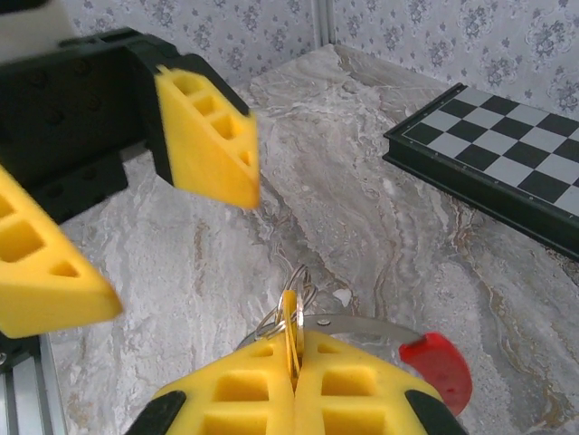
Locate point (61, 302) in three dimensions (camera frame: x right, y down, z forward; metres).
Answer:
(-0.061, 0.022, 0.093)

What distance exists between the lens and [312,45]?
872 mm

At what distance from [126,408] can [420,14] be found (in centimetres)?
74.4

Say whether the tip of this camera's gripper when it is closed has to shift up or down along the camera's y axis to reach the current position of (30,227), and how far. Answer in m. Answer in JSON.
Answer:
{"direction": "up", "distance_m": 0.033}

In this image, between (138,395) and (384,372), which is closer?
(384,372)

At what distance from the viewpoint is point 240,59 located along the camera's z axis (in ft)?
2.570

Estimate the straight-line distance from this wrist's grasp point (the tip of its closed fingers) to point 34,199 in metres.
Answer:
0.126

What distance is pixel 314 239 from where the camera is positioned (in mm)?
441

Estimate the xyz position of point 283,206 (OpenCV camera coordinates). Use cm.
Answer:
(-1.0, -1.6, 48.8)

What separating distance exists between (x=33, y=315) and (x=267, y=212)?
1.289 ft

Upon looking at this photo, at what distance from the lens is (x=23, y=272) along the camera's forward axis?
0.292ft

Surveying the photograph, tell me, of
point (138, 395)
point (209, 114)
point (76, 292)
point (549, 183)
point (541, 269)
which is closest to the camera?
point (76, 292)

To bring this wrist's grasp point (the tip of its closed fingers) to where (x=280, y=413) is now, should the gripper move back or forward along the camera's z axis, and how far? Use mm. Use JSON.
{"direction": "back", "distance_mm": 36}

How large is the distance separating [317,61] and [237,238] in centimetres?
50.1

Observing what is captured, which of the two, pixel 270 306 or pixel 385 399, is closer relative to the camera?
pixel 385 399

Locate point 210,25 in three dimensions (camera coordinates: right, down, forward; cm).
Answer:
(-16.2, -38.7, 70.7)

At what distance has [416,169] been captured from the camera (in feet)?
1.586

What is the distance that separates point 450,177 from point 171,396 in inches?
17.66

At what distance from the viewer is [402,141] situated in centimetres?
47.7

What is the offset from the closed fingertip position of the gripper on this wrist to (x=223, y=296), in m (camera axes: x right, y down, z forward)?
(-0.077, 0.055, 0.311)

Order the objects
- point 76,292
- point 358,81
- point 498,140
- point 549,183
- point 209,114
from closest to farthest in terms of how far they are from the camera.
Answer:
1. point 76,292
2. point 209,114
3. point 549,183
4. point 498,140
5. point 358,81

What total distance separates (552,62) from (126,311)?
2.188 ft

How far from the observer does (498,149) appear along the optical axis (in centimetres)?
44.2

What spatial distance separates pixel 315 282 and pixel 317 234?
0.229 ft

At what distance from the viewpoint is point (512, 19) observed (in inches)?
20.46

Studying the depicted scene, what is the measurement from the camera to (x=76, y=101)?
14.0 centimetres

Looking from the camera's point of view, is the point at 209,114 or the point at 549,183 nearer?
the point at 209,114
